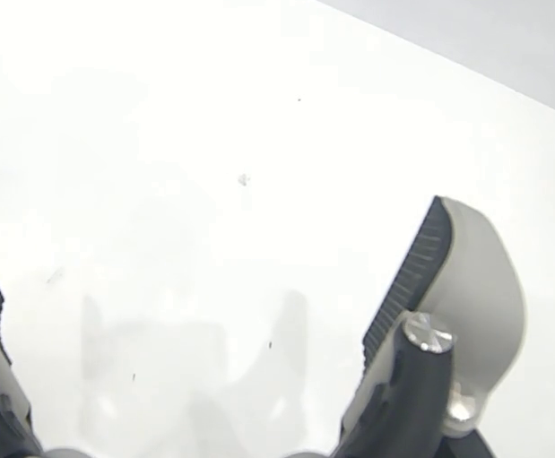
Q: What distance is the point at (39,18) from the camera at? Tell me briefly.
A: Roughly 326 millimeters from the viewpoint.
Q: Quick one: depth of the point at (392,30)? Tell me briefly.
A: 1324 millimeters from the camera.
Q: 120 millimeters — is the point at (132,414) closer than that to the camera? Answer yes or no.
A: no
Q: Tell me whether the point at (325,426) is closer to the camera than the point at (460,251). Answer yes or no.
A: no
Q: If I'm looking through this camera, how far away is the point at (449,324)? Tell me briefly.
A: Maybe 85 millimeters.
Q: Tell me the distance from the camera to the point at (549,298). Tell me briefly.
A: About 294 millimeters.
